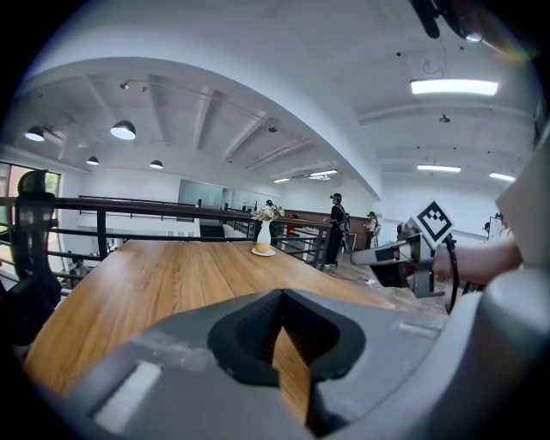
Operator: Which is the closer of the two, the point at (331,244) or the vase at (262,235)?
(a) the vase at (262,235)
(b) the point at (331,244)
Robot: a
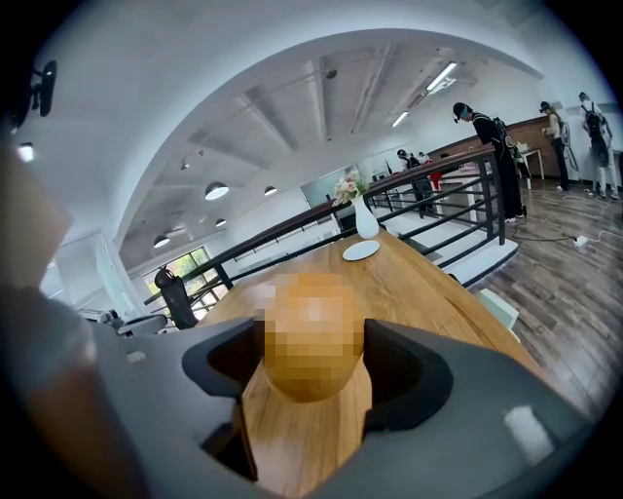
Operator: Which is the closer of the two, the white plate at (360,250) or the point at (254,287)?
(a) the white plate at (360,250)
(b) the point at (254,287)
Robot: a
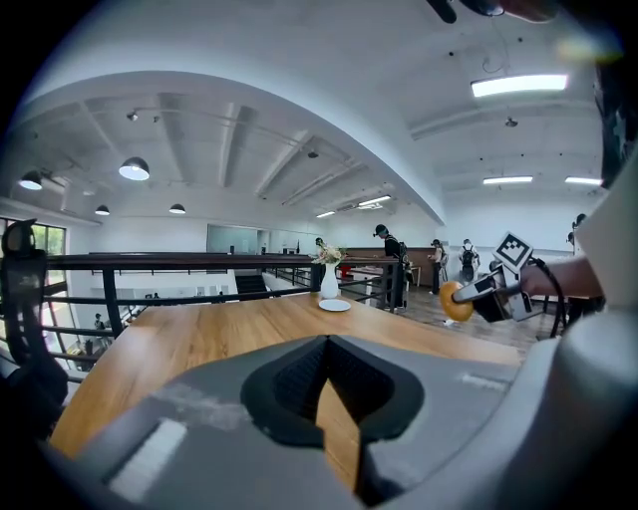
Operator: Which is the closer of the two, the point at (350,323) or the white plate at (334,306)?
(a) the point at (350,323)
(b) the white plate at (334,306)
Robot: a
